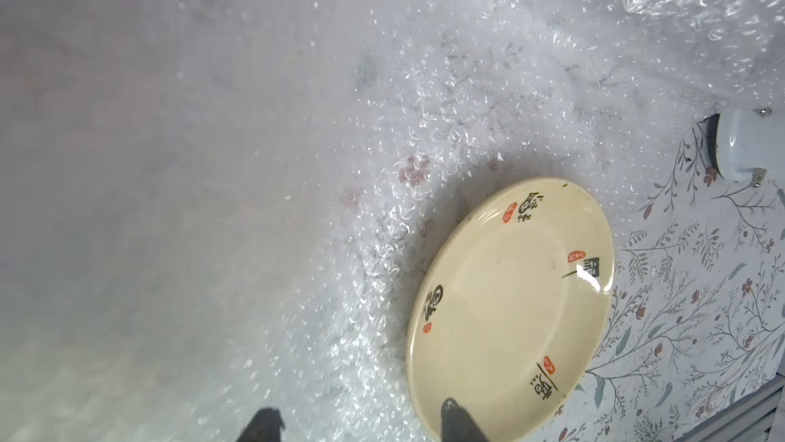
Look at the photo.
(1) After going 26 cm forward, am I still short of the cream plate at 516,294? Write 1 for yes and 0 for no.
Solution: 0
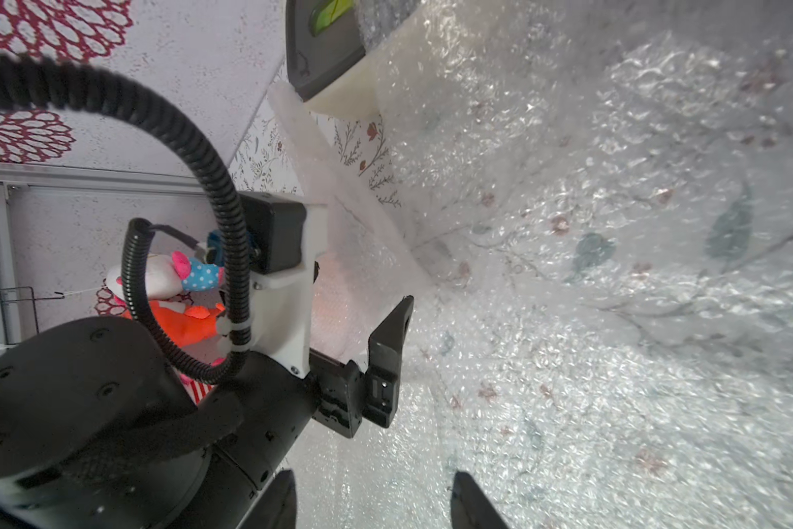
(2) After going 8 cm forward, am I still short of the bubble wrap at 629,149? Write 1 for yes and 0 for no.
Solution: 1
